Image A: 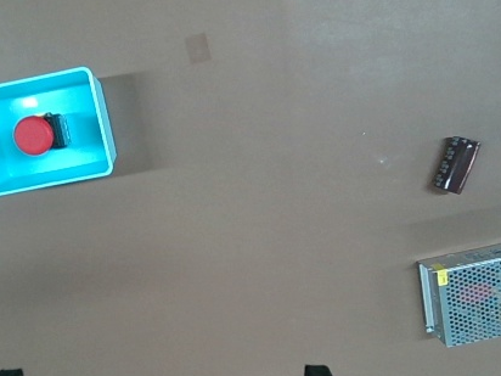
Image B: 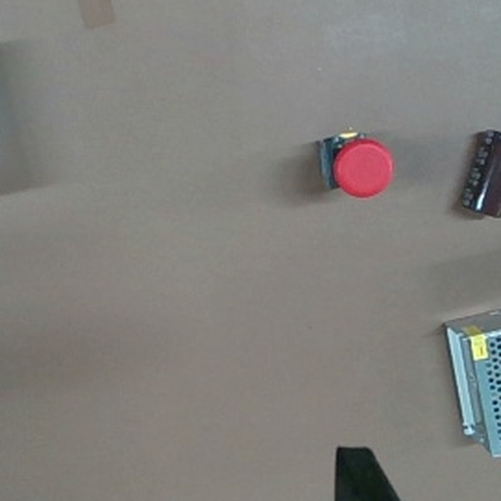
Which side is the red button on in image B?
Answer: right
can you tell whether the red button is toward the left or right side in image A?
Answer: left
